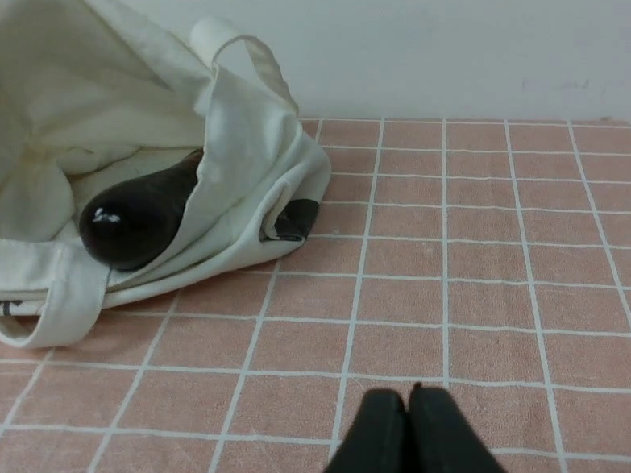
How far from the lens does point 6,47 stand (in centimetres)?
41.5

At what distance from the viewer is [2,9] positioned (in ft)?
1.305

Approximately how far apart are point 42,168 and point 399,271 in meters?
0.229

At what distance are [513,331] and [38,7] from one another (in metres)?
0.311

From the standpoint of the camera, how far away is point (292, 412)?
339mm

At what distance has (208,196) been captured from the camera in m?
0.393

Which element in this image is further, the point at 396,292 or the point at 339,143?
the point at 339,143

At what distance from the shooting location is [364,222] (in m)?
0.467

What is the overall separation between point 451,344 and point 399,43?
11.22 inches

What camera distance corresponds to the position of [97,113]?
496 mm

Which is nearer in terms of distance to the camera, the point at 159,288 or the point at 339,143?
the point at 159,288

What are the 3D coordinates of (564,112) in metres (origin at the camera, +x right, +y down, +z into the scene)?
(0.205, -0.102, 0.591)

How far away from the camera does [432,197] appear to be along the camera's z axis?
49.2cm

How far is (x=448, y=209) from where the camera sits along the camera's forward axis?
47.8cm

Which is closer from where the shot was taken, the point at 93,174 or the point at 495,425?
the point at 495,425

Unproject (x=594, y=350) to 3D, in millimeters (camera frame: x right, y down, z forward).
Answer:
(143, 59, 367)

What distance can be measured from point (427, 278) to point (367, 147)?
0.536 feet

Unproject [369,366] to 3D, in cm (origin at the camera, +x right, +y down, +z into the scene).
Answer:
(2.7, 6.5, 36.2)

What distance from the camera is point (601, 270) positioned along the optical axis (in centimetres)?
42.2

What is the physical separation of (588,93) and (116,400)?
1.425 feet

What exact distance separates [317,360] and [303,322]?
0.094 feet
